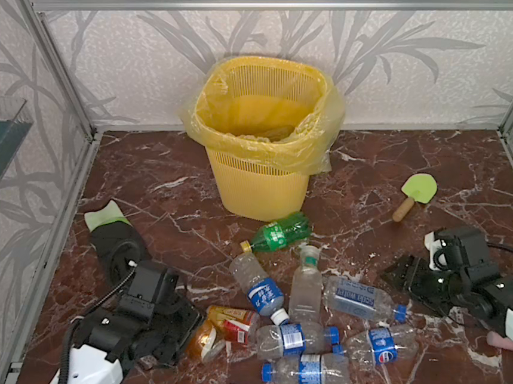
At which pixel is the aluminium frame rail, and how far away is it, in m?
(40, 1), 0.961 m
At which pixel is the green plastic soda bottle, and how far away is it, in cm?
(296, 228), 97.3 cm
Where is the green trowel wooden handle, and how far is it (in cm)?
(422, 187), 110.7 cm
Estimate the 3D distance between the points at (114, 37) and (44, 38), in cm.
15.2
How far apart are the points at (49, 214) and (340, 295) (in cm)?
74.4
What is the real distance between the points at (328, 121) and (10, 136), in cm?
54.6
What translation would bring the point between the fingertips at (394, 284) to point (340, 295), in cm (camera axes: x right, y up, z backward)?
-10.3, -2.5, -1.0
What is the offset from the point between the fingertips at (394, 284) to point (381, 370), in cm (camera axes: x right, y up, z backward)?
-3.0, -15.6, 2.6
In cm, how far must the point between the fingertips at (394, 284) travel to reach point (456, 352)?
17.9
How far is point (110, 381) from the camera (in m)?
0.530
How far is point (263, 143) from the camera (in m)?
0.798
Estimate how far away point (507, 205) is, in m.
1.082
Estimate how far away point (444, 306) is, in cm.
71.9
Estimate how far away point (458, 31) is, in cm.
106.5
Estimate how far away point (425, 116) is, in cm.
127.6
